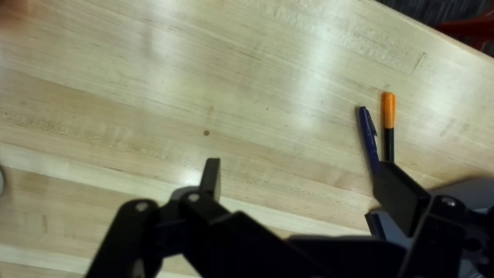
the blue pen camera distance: 33 centimeters
